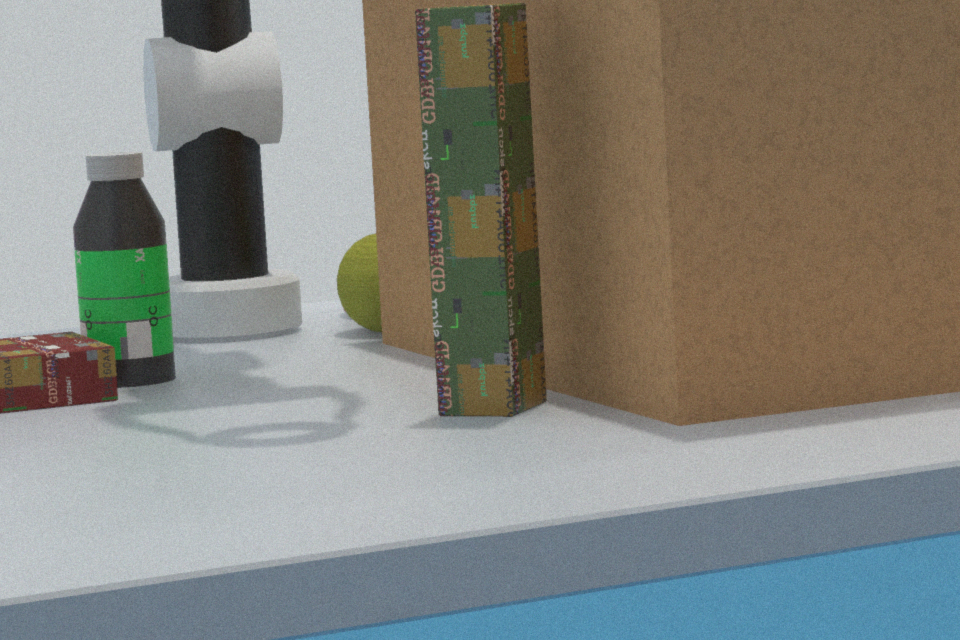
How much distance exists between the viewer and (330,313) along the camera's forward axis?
1.73 meters

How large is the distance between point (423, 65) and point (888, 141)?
0.21m

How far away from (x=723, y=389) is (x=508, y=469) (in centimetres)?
13.8

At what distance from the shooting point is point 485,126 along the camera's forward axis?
49.41 inches

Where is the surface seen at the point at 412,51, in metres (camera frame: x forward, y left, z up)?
(1.478, 0.036, 0.145)

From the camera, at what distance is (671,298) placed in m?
1.21

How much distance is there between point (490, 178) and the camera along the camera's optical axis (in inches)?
49.50

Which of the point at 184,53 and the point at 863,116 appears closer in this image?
the point at 863,116

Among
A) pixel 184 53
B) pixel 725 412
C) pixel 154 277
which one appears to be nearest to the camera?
pixel 725 412

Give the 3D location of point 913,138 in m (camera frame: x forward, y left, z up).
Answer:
(1.249, -0.198, 0.083)

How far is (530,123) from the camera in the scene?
129.2cm

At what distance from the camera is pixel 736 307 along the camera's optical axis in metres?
1.22

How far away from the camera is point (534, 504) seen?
3.445 ft

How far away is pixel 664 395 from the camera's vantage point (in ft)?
4.03

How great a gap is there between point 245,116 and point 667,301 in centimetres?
46.8

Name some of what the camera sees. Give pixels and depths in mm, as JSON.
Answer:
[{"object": "bottle", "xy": [124, 270], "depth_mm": 1436}]

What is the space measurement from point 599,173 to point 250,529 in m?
0.31

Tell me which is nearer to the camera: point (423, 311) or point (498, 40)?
point (498, 40)
